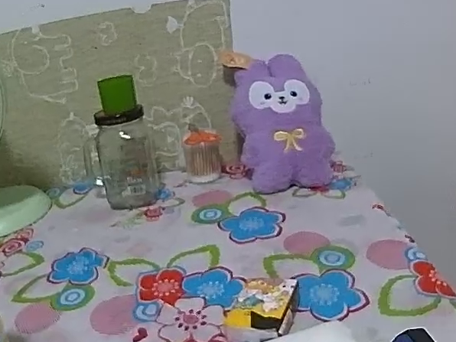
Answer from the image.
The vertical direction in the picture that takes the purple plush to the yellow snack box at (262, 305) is down.
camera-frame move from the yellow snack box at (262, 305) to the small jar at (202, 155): 4.5 centimetres to the left, 15.8 centimetres up and 32.3 centimetres forward
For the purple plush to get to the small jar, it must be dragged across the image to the left.
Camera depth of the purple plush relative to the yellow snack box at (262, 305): farther.
